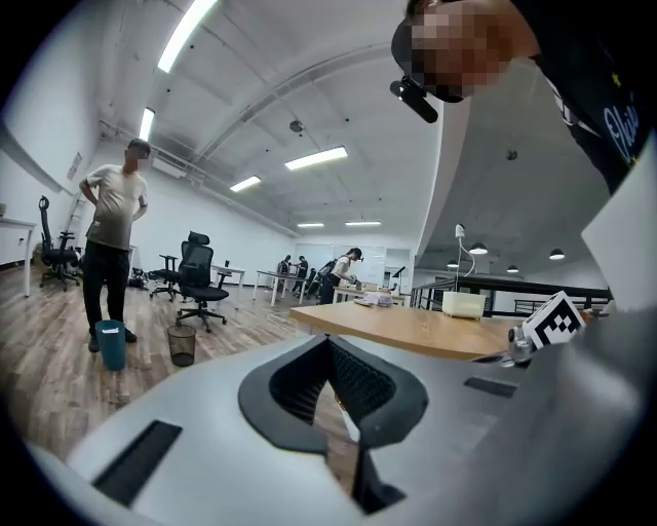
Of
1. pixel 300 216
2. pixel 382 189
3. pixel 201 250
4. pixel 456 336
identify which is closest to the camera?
pixel 456 336

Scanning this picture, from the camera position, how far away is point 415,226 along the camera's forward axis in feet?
17.574

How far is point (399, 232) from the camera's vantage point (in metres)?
5.536

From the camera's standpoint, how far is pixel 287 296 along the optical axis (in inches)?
203.24

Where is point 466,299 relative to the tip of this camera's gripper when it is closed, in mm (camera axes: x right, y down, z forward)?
(689, 142, 488)

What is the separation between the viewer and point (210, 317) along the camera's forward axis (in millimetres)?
1840

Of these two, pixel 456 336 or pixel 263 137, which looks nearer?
pixel 456 336

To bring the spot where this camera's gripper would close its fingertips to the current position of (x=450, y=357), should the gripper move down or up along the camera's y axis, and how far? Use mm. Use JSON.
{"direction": "down", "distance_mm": 133}

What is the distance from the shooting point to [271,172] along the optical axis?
4072 mm

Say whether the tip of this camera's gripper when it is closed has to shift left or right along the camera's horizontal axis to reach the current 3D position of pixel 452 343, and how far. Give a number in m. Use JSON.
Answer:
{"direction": "right", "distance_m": 0.273}

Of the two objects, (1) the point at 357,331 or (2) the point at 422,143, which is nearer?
(1) the point at 357,331

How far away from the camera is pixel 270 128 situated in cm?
250.3

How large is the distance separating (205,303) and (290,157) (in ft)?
11.983

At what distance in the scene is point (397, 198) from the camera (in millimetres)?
4433

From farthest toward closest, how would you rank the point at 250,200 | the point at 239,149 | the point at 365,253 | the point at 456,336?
the point at 365,253
the point at 250,200
the point at 239,149
the point at 456,336

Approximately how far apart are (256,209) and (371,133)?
4454mm

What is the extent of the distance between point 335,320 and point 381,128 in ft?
10.881

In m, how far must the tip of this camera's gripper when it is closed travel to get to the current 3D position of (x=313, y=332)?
0.323

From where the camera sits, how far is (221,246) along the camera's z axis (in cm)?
445.7

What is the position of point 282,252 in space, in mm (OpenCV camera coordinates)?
(-1942, -353, 6821)

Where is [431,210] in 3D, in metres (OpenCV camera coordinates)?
(1.672, -0.791, 2.106)

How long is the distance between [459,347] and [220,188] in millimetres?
5682

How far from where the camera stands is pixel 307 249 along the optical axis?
6731 mm

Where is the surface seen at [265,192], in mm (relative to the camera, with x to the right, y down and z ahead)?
(-2251, -2513, 5282)

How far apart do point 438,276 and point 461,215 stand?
300.5 centimetres

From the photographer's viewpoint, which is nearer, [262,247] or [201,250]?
[201,250]

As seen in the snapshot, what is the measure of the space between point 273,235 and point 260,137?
4096 millimetres
